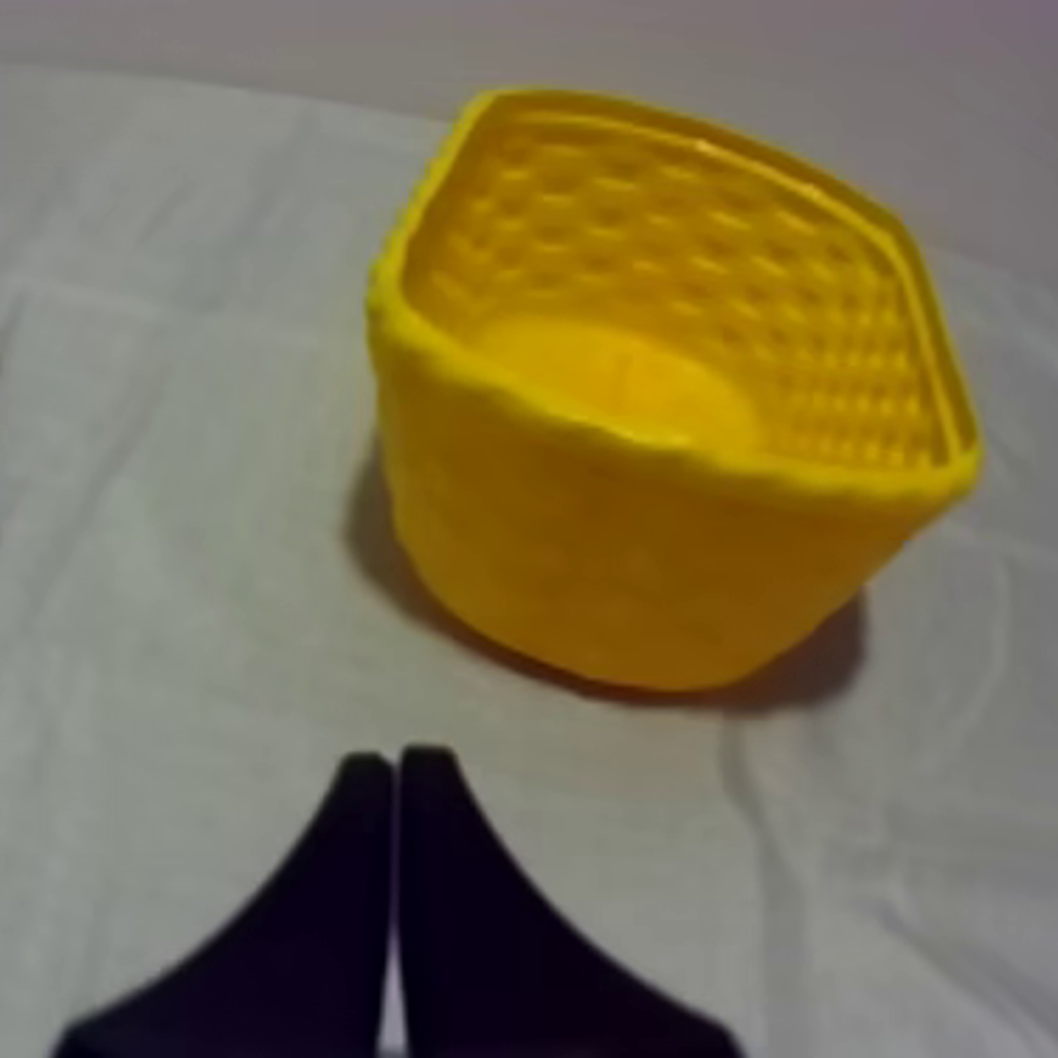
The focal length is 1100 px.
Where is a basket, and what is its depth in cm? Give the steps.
Location: (589, 536)
Opposite edges: (373, 264), (911, 534)
Span in pixels = √((911 − 373)² + (534 − 264)²) = 602 px
True span ≈ 16.2 cm
Depth = focal length × true span ÷ span in pixels = 1100 × 16.2 ÷ 602 = 29.6 cm
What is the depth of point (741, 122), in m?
0.58
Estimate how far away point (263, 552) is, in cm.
34.9
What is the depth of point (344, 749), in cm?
30.4
